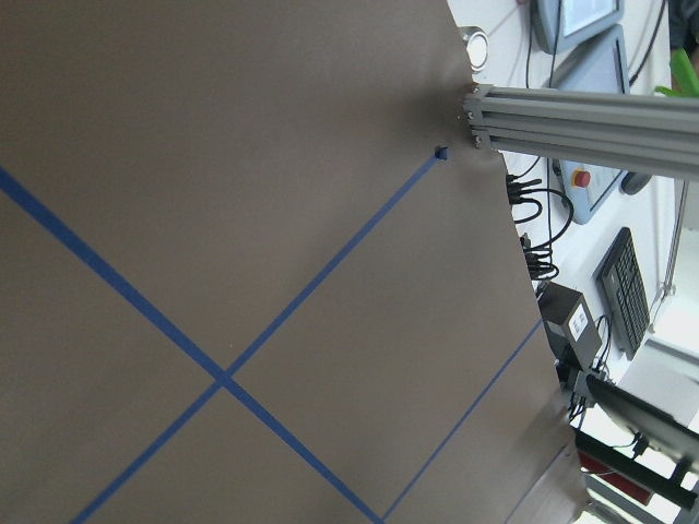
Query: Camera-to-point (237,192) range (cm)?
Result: Approx. 41.3 cm.
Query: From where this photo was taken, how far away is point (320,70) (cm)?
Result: Approx. 42.8 cm.
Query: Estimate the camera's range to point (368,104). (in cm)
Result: Approx. 47.0 cm.
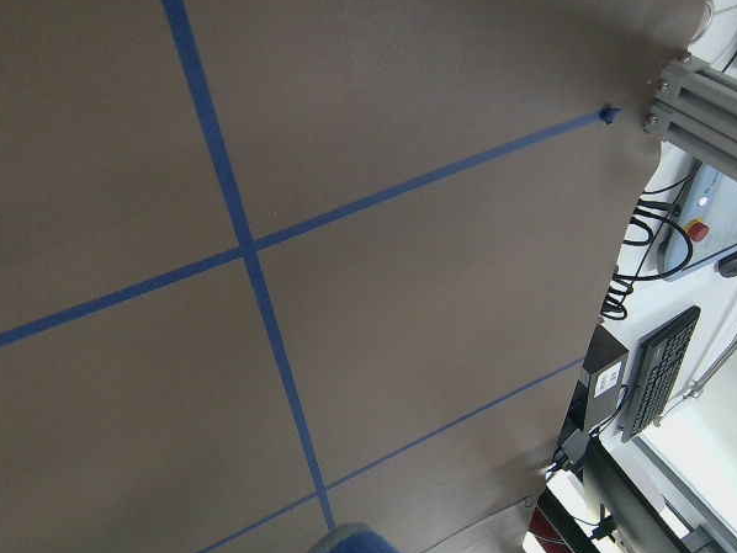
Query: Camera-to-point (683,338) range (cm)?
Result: Approx. 117.6 cm.
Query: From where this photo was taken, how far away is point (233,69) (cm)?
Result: Approx. 31.7 cm.
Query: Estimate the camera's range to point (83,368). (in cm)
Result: Approx. 39.8 cm.
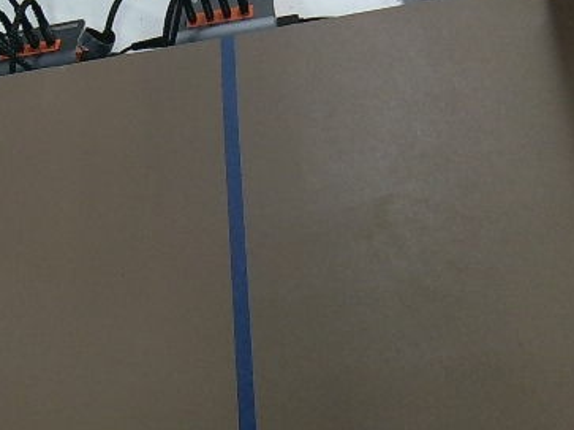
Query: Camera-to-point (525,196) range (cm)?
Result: Approx. 45.3 cm.
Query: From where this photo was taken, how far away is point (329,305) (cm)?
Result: Approx. 44.3 cm.
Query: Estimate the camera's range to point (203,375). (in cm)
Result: Approx. 43.6 cm.
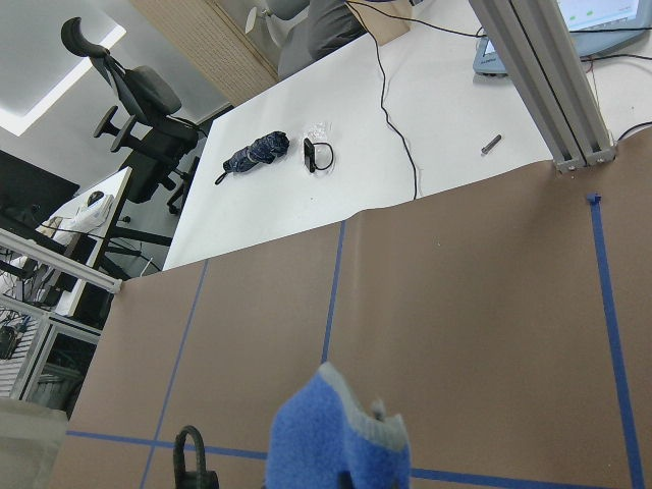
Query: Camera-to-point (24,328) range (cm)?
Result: Approx. 179.3 cm.
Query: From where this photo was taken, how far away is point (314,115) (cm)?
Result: Approx. 128.6 cm.
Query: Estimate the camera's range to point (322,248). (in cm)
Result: Approx. 85.8 cm.
